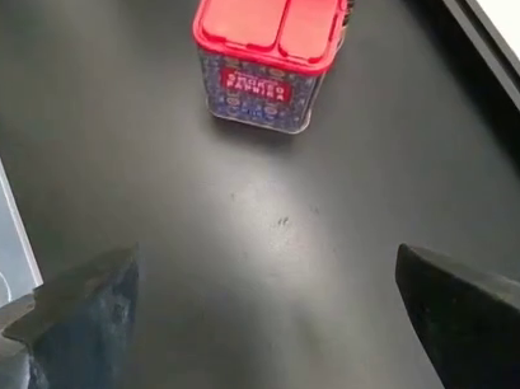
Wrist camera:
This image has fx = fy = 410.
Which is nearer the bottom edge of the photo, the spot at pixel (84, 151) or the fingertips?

the fingertips

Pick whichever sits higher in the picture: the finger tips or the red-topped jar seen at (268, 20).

the red-topped jar seen at (268, 20)

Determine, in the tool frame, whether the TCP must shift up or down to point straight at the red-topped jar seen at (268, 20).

up

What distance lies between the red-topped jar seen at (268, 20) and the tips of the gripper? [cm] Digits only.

12.2

